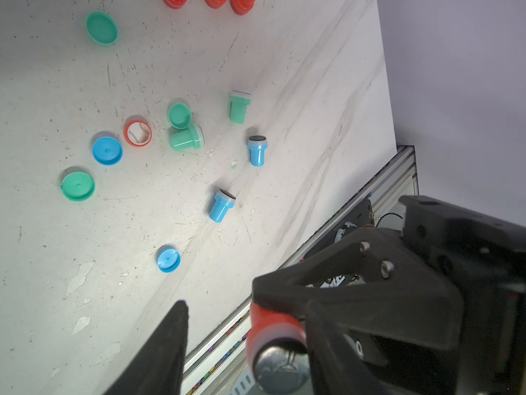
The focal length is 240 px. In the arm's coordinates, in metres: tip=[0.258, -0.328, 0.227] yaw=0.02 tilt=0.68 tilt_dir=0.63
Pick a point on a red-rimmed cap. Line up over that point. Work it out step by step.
Red-rimmed cap: at (137, 129)
Going straight down, the gripper lands at: (147, 210)
Gap right in the picture ~ -0.007 m
Gap up in the picture ~ 0.083 m
Picture right, in the arm's axes = (cos(yaw), sin(yaw)) = (cos(0.02), sin(0.02)) = (1.000, 0.020)
Picture up, in the arm's axes = (-sin(yaw), cos(yaw)) = (-0.020, 1.000)
Move = gap right * picture right + gap up * picture up = -0.007 * (1.000, 0.020) + 0.083 * (-0.020, 1.000) = (-0.009, 0.083) m
Goal = tip + move = (0.258, -0.328) + (-0.009, 0.083) = (0.249, -0.245) m
Distance to move = sqrt((-0.009)**2 + 0.083**2) = 0.083 m
Lined up before moving (within 0.02 m)? 0.083 >= 0.02, so no
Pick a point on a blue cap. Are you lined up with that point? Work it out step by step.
Blue cap: at (106, 149)
Going straight down, the gripper lands at: (147, 210)
Gap right in the picture ~ -0.036 m
Gap up in the picture ~ 0.064 m
Picture right, in the arm's axes = (cos(yaw), sin(yaw)) = (cos(0.02), sin(0.02)) = (1.000, 0.020)
Picture up, in the arm's axes = (-sin(yaw), cos(yaw)) = (-0.020, 1.000)
Move = gap right * picture right + gap up * picture up = -0.036 * (1.000, 0.020) + 0.064 * (-0.020, 1.000) = (-0.037, 0.063) m
Goal = tip + move = (0.258, -0.328) + (-0.037, 0.063) = (0.221, -0.265) m
Distance to move = sqrt((-0.037)**2 + 0.063**2) = 0.073 m
Lined up (within 0.02 m)? 0.073 >= 0.02, so no
